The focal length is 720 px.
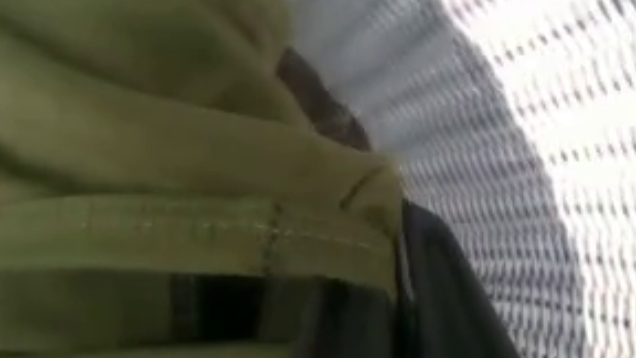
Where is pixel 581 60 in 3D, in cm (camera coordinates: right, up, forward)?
(12.5, 5.6, 34.2)

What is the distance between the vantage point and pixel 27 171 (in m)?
0.133

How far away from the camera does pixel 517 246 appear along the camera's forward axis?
0.457 metres

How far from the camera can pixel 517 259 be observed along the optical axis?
463mm

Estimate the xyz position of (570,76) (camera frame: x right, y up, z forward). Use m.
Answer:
(0.124, 0.050, 0.352)

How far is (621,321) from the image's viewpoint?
404mm

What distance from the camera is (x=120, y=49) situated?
5.67 inches

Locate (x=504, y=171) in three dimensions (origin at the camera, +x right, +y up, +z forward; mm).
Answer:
(113, 4, 432)

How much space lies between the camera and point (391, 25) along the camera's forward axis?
1.372ft

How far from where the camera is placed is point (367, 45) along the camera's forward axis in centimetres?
44.6

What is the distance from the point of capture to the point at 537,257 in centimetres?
44.9

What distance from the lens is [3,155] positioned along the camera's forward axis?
5.27 inches
